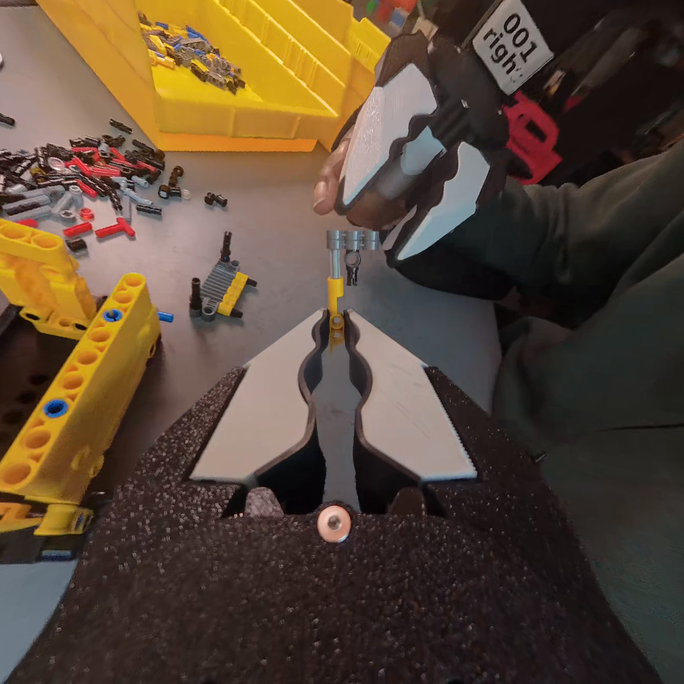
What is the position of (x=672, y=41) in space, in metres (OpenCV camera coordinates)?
(4.181, -3.798, 3.627)

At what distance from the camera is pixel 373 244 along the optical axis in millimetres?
129

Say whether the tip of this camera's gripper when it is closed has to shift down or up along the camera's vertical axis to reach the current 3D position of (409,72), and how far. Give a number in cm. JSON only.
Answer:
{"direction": "up", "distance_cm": 12.0}

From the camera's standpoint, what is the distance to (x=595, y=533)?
15.3cm

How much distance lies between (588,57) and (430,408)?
5.909 metres

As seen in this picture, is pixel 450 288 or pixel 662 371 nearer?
pixel 662 371

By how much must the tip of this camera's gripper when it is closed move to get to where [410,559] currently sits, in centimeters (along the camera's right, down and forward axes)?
(1.1, 5.1, -10.5)

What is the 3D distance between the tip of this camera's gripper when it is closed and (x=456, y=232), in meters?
0.218

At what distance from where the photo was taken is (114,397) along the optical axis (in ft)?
0.339

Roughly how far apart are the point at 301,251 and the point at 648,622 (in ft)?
0.986

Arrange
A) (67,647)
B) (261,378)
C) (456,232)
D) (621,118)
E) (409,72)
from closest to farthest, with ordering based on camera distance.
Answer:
(67,647) < (261,378) < (409,72) < (456,232) < (621,118)

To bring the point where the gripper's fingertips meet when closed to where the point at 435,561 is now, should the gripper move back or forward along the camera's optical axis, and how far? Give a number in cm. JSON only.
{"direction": "back", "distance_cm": 10.5}

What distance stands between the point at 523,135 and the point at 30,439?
121.1cm

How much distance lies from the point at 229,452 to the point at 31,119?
32.3 cm

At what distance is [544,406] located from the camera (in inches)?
8.63

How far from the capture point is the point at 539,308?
1.208 ft

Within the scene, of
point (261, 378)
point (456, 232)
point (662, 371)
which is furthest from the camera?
point (456, 232)

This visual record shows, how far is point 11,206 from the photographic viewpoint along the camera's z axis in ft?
0.564

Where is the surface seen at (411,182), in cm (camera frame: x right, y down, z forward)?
(4.7, -10.8, 19.4)

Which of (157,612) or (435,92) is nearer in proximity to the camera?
(157,612)

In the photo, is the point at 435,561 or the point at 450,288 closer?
the point at 435,561

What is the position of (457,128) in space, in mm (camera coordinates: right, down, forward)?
(68, -125, 168)

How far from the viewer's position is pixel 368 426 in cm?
7.6

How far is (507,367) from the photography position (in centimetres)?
26.9

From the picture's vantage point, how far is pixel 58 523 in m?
0.089

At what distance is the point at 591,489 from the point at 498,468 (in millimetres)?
159

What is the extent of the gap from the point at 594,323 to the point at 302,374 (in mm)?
242
